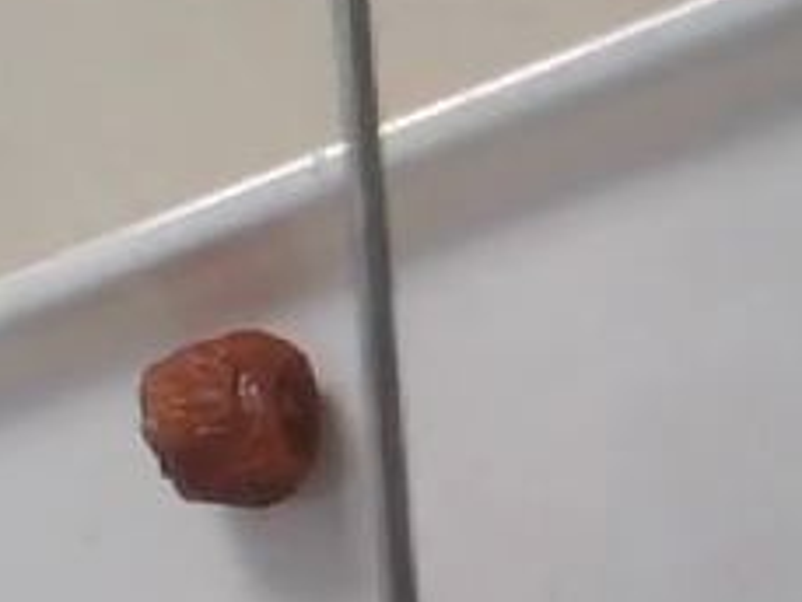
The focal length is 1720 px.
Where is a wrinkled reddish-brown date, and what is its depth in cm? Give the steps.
Pixel: (232, 404)
Opposite edges: (141, 418), (320, 418)
Apparent size = 320 - 141 = 179 px
Physical size: about 2.5 cm
Depth = focal length * physical size / apparent size = 1720 * 2.5 / 179 = 24.0 cm
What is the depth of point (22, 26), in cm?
26.6
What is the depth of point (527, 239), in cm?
25.1
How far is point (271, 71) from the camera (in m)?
0.259
